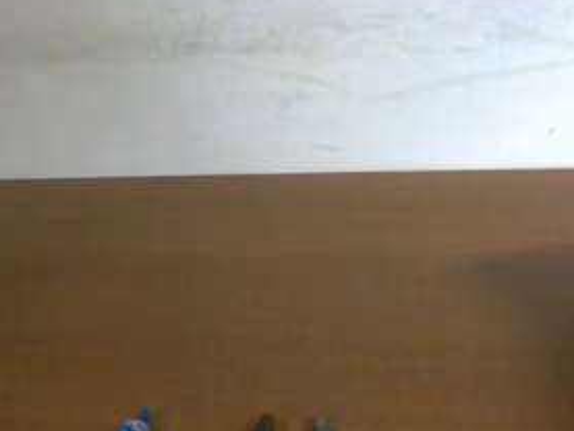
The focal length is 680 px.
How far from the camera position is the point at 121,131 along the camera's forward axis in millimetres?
630

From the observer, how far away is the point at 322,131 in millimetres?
615

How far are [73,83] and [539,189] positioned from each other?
0.418m

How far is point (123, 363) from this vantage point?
390mm

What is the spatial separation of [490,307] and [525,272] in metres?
0.052

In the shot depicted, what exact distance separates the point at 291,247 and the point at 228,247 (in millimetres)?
48

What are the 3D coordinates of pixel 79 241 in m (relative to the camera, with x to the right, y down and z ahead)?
(-0.169, 0.021, 0.534)

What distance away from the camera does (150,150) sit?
636 millimetres

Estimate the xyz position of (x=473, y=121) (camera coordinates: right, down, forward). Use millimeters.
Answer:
(157, -80, 601)

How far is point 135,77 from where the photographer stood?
60.6cm

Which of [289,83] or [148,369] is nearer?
[148,369]

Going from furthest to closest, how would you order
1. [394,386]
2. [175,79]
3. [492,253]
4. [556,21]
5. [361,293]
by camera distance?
[175,79] → [556,21] → [492,253] → [361,293] → [394,386]

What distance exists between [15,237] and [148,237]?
0.117 m

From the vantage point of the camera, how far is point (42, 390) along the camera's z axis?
14.57 inches

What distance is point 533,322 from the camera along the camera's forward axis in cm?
41.4

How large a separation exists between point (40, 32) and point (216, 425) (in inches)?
16.40

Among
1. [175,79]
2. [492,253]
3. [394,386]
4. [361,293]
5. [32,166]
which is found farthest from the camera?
[32,166]

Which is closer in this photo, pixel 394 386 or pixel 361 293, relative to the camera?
pixel 394 386

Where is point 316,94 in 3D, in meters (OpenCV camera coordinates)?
(0.023, -0.105, 0.600)

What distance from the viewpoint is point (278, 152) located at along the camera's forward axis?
627mm

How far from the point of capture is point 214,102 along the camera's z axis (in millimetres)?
611

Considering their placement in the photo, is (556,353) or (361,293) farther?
(361,293)

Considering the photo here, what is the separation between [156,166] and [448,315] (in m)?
0.333
